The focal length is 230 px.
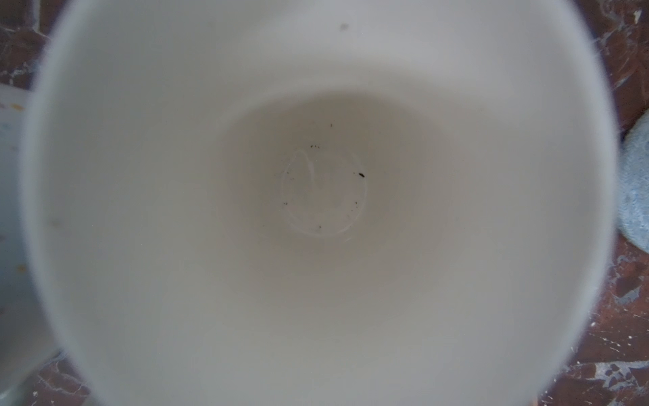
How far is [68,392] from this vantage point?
16.9 centimetres

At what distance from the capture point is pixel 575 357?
16.4cm

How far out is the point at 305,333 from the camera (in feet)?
0.437

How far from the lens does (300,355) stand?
4.84 inches

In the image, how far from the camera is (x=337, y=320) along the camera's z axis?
0.456 ft

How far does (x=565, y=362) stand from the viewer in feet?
0.538

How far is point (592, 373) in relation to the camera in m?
0.166
